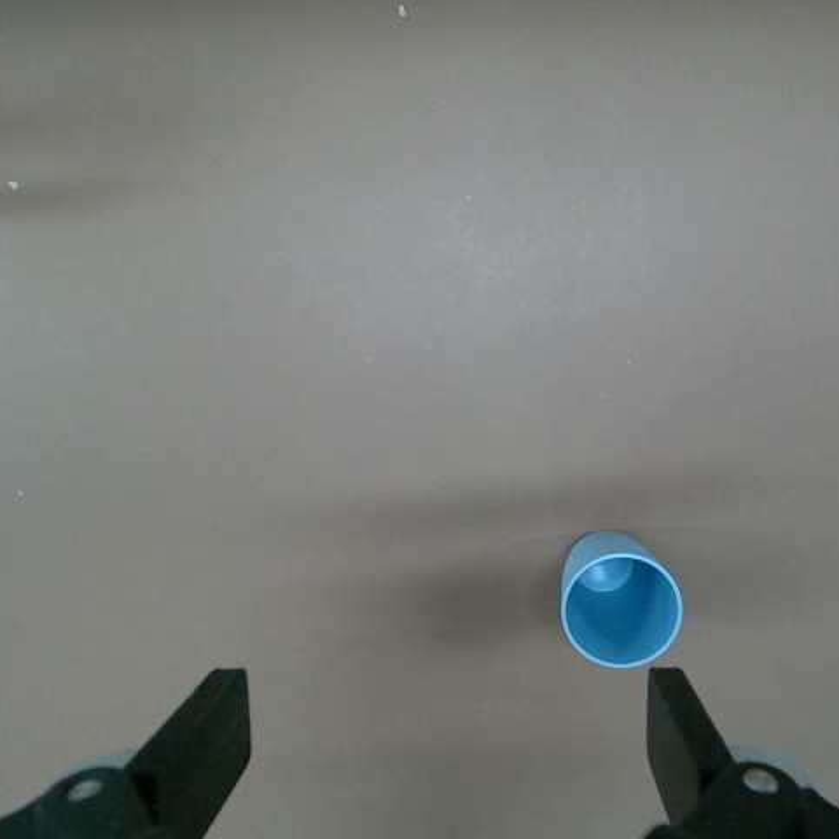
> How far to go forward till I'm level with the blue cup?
35 centimeters in the pointing direction.
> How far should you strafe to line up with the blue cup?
Looks like 11 centimeters to the right.
